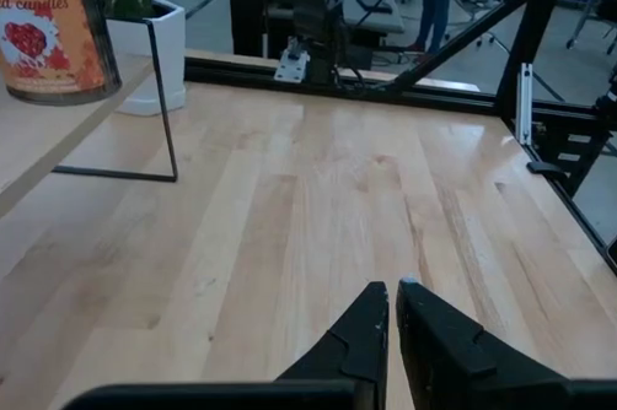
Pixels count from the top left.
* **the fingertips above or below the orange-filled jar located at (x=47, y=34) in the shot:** below
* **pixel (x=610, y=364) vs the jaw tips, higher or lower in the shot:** lower
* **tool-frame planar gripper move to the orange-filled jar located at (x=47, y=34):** 21 centimetres left; 8 centimetres up
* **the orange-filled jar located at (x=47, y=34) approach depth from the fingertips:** 19 centimetres
